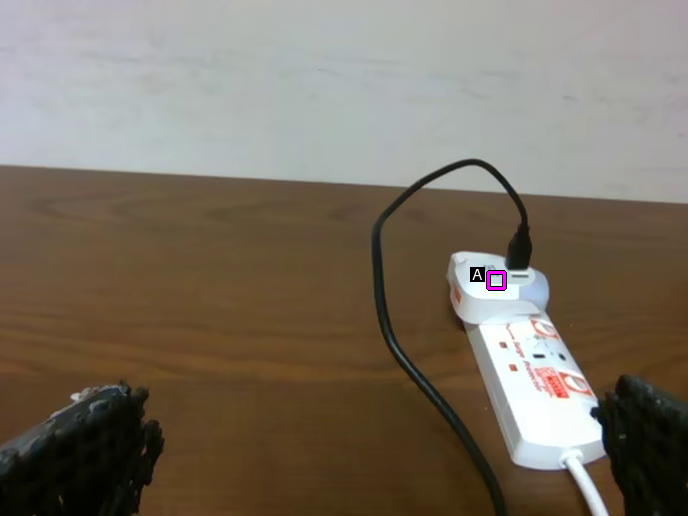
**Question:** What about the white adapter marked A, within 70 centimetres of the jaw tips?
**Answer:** yes

